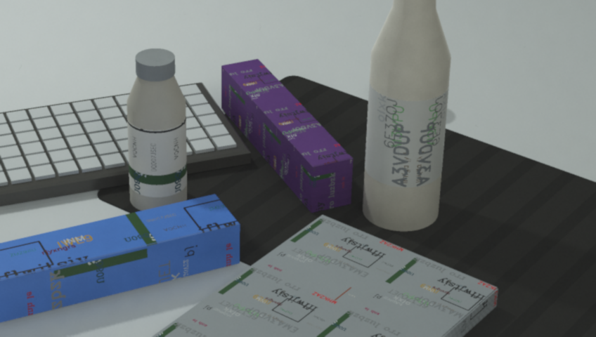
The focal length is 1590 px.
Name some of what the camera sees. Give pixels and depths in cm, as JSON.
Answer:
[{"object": "box", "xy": [287, 135], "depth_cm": 127.4}]

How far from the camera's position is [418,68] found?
116.6 cm

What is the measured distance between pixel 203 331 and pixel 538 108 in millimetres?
459

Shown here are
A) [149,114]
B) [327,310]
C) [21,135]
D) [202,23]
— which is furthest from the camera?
[202,23]

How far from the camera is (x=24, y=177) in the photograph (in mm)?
1259

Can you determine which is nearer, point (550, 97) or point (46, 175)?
point (46, 175)

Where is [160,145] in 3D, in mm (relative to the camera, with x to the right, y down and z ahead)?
(-105, -17, 1219)

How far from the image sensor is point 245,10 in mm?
1578

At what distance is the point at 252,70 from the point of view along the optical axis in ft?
4.494

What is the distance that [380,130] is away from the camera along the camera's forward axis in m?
1.201

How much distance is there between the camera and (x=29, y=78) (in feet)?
4.732

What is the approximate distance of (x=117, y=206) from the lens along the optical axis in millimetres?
1259

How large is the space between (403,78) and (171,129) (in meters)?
0.184

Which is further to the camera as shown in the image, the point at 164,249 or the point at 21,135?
the point at 21,135

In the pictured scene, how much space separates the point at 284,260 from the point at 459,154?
0.784 feet

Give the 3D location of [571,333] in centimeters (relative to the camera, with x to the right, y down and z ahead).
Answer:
(19.3, 11.7, 112.9)

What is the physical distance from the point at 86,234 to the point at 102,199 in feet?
0.367

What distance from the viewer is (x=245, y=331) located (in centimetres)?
109.3
